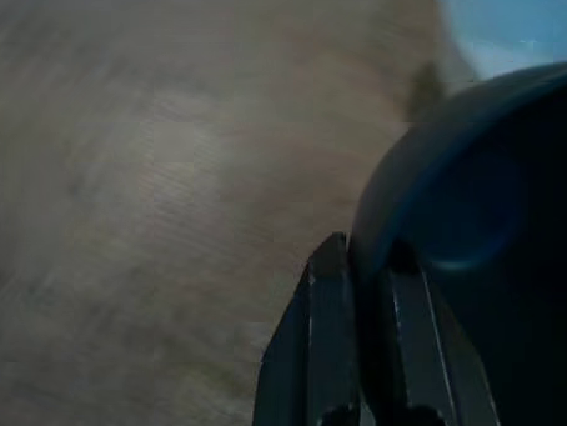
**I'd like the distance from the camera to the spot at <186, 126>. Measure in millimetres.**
That's 217 millimetres.

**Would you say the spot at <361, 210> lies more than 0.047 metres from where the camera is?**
Yes

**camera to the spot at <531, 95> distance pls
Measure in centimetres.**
The depth is 7 centimetres.

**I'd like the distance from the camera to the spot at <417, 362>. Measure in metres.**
Estimated at 0.06 metres.

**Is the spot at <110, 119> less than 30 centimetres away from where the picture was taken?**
Yes

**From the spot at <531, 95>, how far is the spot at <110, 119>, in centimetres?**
roughly 18 centimetres

